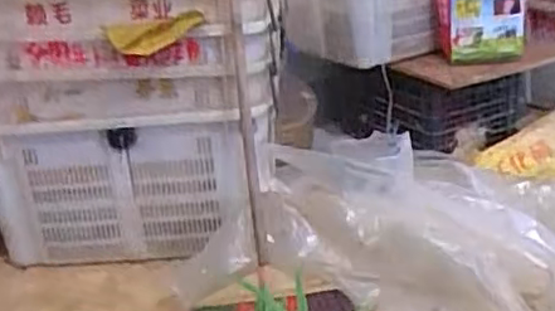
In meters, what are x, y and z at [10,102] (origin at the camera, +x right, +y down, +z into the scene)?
(-0.507, -0.100, 1.460)

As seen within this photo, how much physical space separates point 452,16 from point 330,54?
1.095 feet

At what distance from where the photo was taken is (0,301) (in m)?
1.574

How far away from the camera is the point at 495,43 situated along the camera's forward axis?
1.856 meters

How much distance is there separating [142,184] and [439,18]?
83.7cm

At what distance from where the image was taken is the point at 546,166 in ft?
6.124

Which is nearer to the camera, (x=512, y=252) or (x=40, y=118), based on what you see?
(x=512, y=252)

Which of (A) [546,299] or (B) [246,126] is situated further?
(B) [246,126]

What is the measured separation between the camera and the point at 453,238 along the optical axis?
1196 mm

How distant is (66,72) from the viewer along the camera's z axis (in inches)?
56.48

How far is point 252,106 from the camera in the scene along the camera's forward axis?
1487 millimetres

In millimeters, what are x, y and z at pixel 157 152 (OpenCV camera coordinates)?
(-240, -5, 1529)

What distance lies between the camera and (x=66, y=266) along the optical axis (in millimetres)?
1644

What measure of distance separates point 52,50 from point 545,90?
1493mm

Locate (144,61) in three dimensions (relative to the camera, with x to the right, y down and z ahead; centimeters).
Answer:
(-24.8, -17.6, 142.4)

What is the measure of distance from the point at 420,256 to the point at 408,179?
6.02 inches

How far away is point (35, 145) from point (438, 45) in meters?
1.017

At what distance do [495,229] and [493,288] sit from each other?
9.4 cm

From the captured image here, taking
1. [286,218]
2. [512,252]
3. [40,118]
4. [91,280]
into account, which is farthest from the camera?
[91,280]

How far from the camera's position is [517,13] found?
72.91 inches

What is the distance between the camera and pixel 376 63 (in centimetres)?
192.0

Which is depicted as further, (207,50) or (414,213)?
(207,50)

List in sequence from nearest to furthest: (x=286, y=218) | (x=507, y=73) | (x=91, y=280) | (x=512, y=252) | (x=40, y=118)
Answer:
(x=512, y=252)
(x=286, y=218)
(x=40, y=118)
(x=91, y=280)
(x=507, y=73)
